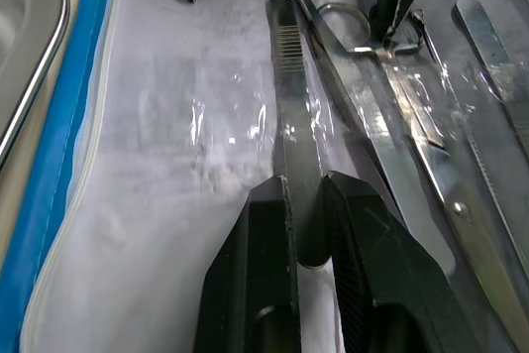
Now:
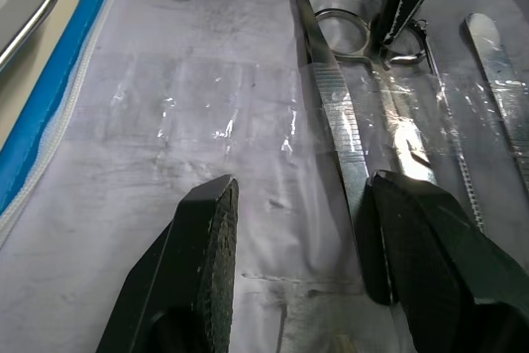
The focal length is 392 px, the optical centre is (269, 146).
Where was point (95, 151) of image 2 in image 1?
[130, 162]
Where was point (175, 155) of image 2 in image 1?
[213, 158]
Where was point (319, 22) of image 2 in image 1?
[323, 17]
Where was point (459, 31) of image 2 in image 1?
[451, 16]
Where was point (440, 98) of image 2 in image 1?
[445, 85]
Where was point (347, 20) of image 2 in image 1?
[347, 13]
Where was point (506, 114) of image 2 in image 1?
[505, 95]
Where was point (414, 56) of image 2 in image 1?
[415, 44]
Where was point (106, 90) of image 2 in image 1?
[129, 100]
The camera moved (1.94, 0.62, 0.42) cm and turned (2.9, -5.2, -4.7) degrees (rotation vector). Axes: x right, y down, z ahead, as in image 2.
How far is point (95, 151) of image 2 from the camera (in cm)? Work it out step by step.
Same point in image 1: (130, 162)
Lens distortion: small
Corrected for the turn = (130, 162) rotated by (-2.9, 5.2, 4.7) degrees = (167, 171)
Parallax in x = 167 - 95 = 72 px
Pixels from centre = 167 - 269 = -102 px
Depth = (focal length × move right - pixels from centre × move ahead) / parallax = (392 × 1.94 - (-102) × 0.42) / 72 = (760.48 - (-42.84)) / 72 = 803.32 / 72 = 11.2 cm
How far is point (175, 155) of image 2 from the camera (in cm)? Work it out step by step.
Same point in image 1: (213, 158)
Lens distortion: small
Corrected for the turn = (213, 158) rotated by (-2.9, 5.2, 4.7) degrees = (247, 175)
Parallax in x = 247 - 175 = 72 px
Pixels from centre = 247 - 269 = -22 px
Depth = (focal length × move right - pixels from centre × move ahead) / parallax = (392 × 1.94 - (-22) × 0.42) / 72 = (760.48 - (-9.24)) / 72 = 769.72 / 72 = 10.7 cm
